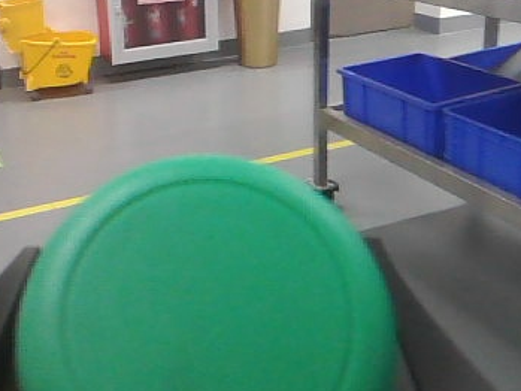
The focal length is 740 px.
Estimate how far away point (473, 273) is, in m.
2.194
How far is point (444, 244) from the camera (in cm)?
237.5
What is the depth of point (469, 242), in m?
2.378
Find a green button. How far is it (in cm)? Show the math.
Pixel: (208, 326)
Edge pixels: (18, 325), (394, 325)
Apparent size = 394 - 18 = 376 px
Actual size ≈ 4.1 cm
Depth = focal length × actual size / apparent size = 740 × 4.1 / 376 = 8.1 cm
